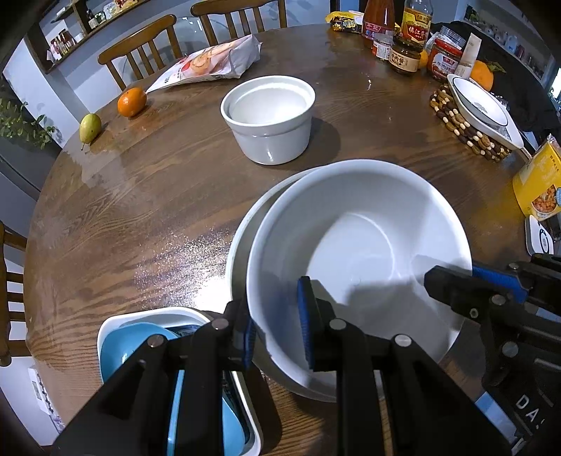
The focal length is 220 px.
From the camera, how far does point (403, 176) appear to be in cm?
9.8

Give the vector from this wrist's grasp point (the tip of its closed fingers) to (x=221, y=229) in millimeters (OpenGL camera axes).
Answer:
(-55, 35, -59)

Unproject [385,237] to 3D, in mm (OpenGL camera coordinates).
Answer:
(67, -6, -128)

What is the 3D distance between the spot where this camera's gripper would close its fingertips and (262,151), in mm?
118

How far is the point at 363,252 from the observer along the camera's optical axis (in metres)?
0.129

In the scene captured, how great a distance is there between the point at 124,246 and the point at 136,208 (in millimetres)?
47

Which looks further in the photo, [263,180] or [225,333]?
[263,180]

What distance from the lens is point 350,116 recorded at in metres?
0.233

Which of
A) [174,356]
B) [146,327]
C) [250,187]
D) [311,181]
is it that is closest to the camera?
[174,356]

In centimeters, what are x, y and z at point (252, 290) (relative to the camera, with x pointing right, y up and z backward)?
(-1.3, -2.7, -9.0)

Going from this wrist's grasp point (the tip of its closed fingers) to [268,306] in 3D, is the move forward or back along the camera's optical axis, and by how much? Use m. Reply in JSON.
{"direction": "back", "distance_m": 0.036}

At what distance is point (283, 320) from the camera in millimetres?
104

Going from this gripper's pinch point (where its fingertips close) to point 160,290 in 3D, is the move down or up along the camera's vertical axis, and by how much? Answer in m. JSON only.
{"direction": "down", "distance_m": 0.022}

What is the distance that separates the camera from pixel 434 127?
0.221 meters

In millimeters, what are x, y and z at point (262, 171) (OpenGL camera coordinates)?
(-19, 57, -209)

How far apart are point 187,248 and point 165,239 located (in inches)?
1.16

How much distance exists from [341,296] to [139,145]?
334mm

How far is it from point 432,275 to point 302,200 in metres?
0.081

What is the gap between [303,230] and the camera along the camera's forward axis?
12.2cm

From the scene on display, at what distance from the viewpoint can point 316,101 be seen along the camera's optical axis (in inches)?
9.78

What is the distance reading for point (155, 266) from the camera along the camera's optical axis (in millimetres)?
181

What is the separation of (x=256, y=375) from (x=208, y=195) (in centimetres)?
17.1

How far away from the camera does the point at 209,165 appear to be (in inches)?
8.66

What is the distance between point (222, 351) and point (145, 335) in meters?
0.115

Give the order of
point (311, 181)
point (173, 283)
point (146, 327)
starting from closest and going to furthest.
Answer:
1. point (311, 181)
2. point (146, 327)
3. point (173, 283)

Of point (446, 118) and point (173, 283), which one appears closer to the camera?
point (173, 283)

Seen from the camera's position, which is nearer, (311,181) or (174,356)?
(174,356)
